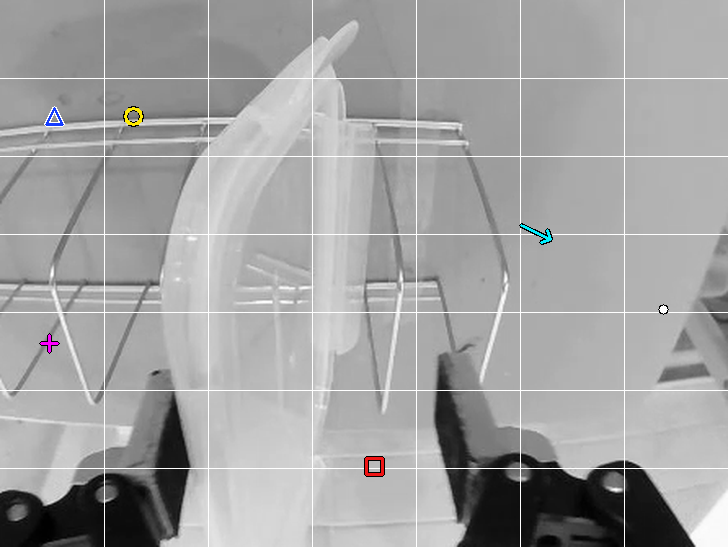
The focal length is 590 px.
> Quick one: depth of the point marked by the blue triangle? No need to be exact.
24cm
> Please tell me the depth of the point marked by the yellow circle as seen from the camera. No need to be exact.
24cm
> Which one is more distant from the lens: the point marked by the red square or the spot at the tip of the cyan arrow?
the point marked by the red square
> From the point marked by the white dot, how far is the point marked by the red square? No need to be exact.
125cm
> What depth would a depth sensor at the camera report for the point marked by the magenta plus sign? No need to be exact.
32cm
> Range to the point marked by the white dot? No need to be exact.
33cm
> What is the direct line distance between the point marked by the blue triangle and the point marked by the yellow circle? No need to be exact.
4cm
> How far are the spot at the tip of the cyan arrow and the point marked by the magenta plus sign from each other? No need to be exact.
29cm
